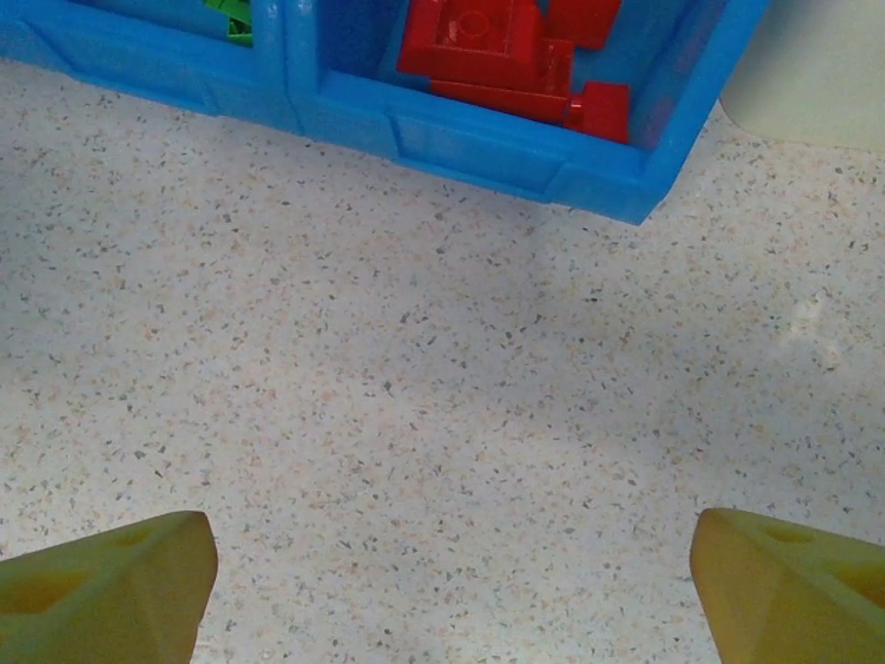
Homework: in the wrist camera image, how far above or below the gripper axis is the low blue plastic tray @ (318, 76)? Give it in cm.
The low blue plastic tray @ (318, 76) is 7.1cm up.
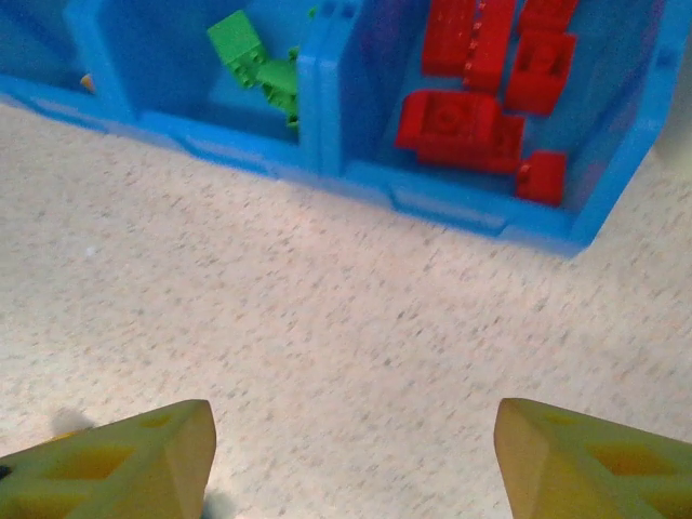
Homework: in the wrist camera image, how far above or below the gripper axis is the red lego @ (544, 53)? Give it in cm.
The red lego @ (544, 53) is 7.4cm up.
